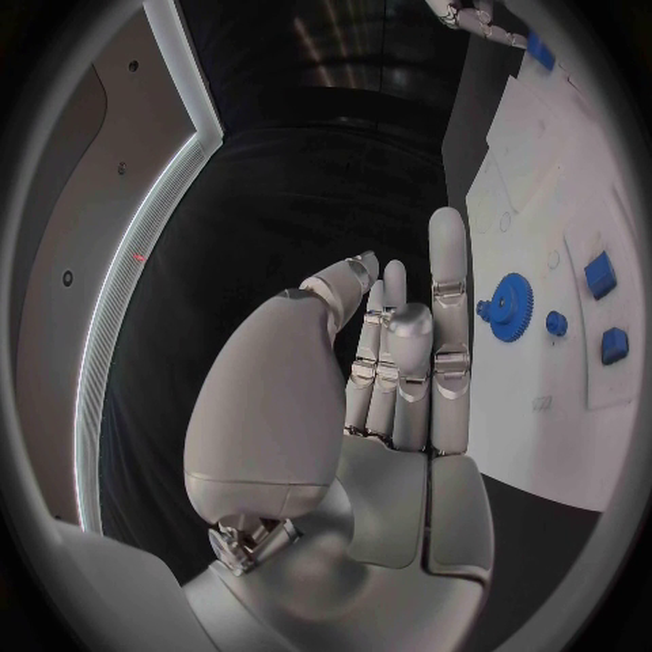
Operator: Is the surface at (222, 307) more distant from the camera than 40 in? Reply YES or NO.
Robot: NO
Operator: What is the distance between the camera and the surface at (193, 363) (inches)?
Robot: 21.6 in
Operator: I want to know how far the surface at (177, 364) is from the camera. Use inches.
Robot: 21.9 in
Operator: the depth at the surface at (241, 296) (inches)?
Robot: 22.7 in
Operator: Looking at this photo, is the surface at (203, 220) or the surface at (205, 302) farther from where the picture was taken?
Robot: The surface at (203, 220)
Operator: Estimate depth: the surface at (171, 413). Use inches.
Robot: 20.3 in
